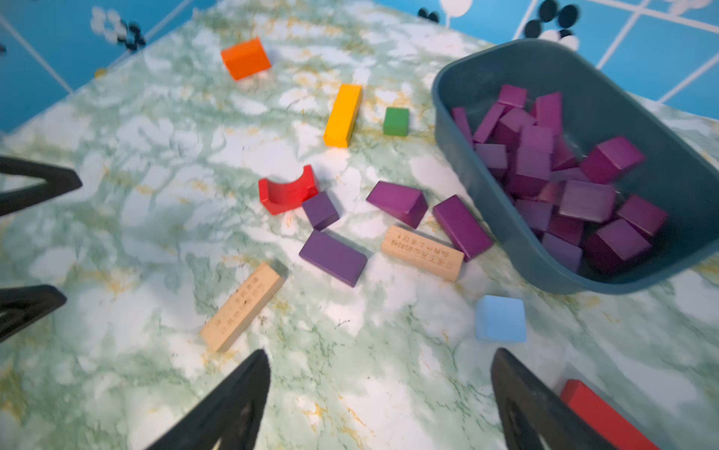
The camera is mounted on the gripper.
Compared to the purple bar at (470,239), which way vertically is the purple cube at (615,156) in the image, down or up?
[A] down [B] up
B
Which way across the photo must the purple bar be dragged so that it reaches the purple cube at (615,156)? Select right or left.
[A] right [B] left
A
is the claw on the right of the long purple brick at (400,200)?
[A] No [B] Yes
A
